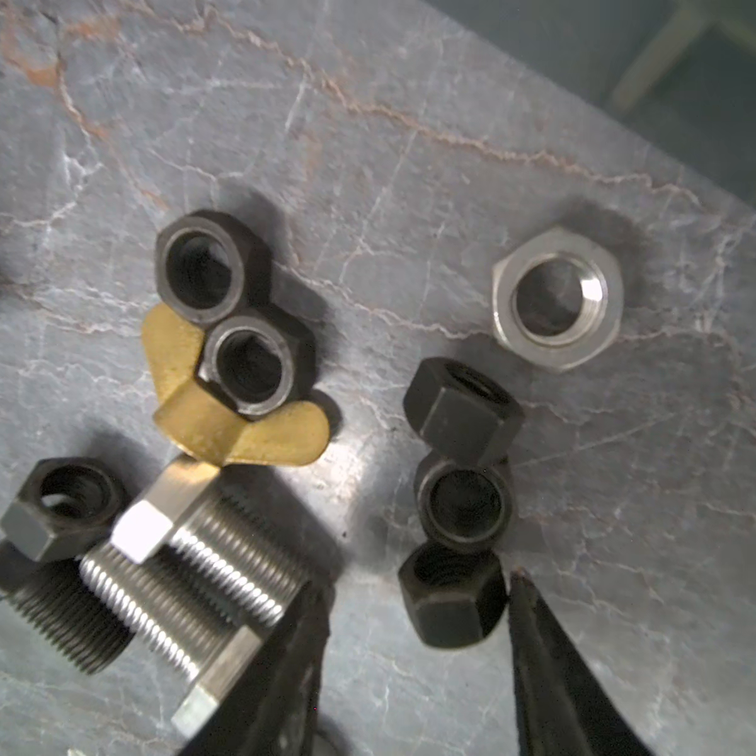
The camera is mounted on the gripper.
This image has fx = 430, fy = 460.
remaining end effector advance to the brass wing nut at [238, 419] (inches)? Just the number.
0.7
Determine whether the gripper is lined up with the silver nut at [555, 297] to a tolerance of 1.1 inches. Reply YES or NO.
NO.
How far vertically does the black hex nut at [451, 598] sit from the gripper's forward line, in the gripper's own frame (inches)? Just the number. Count down as positive.
-0.3
